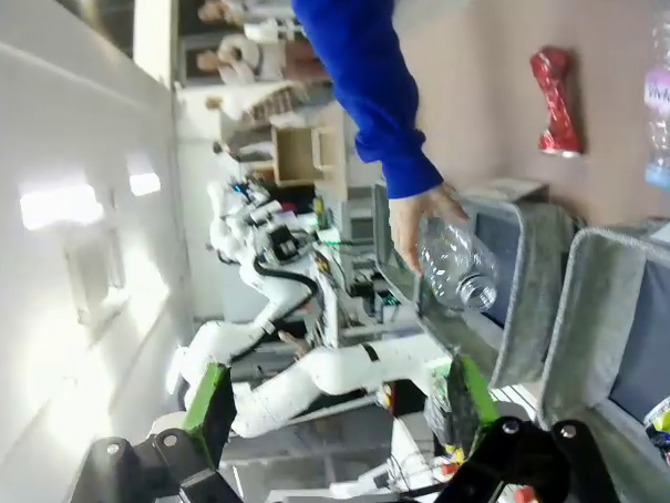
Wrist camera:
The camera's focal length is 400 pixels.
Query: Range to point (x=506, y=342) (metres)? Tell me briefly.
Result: It's 0.40 m away.
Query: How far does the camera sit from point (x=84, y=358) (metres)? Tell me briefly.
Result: Close to 2.35 m.
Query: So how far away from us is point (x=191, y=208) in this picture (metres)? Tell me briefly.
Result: Maybe 5.13 m.
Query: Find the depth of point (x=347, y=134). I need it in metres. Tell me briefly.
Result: I'd say 2.24 m.
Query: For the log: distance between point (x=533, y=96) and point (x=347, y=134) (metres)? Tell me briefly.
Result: Just about 1.86 m.
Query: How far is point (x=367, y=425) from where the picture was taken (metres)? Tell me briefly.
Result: It's 3.72 m away.
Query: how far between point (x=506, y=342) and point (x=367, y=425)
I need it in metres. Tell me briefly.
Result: They're about 3.70 m apart.
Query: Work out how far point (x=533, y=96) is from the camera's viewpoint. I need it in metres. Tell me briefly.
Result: It's roughly 0.45 m from the lens.
